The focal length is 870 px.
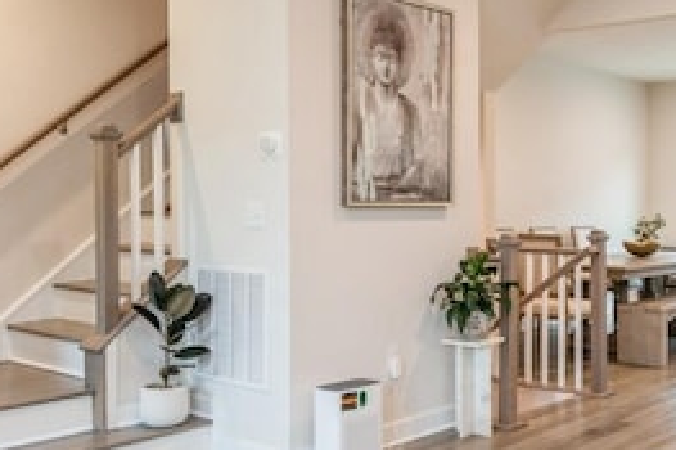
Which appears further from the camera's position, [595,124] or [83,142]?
[595,124]

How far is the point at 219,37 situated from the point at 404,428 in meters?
2.16

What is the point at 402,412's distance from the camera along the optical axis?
453 centimetres

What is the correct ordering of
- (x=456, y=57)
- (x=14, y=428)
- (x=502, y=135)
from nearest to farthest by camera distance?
(x=14, y=428) < (x=456, y=57) < (x=502, y=135)

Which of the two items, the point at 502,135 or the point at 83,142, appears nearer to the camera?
the point at 83,142

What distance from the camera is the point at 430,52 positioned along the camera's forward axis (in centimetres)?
459

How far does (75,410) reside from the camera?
4.19m

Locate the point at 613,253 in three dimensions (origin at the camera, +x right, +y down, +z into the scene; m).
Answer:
(2.59, 0.27, 7.90)

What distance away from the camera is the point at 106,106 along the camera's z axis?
222 inches

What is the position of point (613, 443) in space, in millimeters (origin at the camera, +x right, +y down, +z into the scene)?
(1415, 1123, 4336)

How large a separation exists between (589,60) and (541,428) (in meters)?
4.91

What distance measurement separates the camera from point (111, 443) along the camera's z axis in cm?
404

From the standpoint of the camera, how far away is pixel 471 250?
488 cm

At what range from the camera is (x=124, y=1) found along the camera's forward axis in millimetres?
5758

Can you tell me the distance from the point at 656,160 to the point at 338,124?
704 cm

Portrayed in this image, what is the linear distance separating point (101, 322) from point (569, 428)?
8.10ft

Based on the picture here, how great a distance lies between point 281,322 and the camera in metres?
4.03

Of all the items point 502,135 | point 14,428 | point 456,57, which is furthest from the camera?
point 502,135

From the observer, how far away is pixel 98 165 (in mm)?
4275

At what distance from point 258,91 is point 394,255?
1077 mm

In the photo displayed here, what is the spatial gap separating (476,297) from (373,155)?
945 millimetres

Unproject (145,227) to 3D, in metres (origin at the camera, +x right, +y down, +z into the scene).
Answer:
(-1.11, 0.01, 5.44)

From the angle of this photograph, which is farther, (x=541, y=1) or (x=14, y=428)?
(x=541, y=1)
